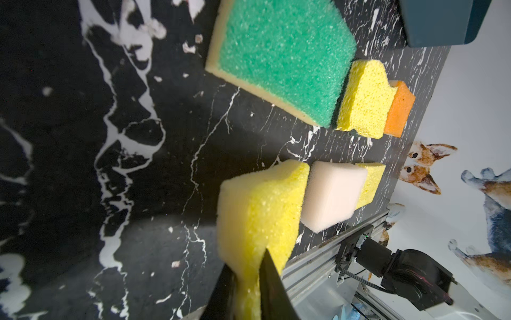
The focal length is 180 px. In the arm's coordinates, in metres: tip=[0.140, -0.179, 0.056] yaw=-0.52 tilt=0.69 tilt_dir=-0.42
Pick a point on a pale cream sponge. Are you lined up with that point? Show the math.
Pale cream sponge: pixel (336, 182)
Spot straight below the gripper: (209, 211)
Gap right in the picture ≈ 0.140 m
Gap up in the picture ≈ -0.020 m, after correcting for the viewing angle (in raw pixels, the point is above the landing spot)
Picture right, in the arm's axes = (cos(yaw), sin(yaw)) = (cos(-0.52), sin(-0.52)) = (0.868, -0.497)
Picture up, in the arm's axes = (-sin(yaw), cos(yaw)) = (0.497, 0.868)
Move = gap right · picture right + gap up · picture up = 0.140 · (0.868, -0.497) + (-0.020) · (0.497, 0.868) = (0.112, -0.087) m
Target = tip + move = (0.140, -0.179) + (0.112, -0.087) = (0.252, -0.266) m
Length of the move = √(0.112² + (-0.087)²) = 0.142 m
Lined up (within 0.02 m)? 0.142 ≥ 0.02, so no
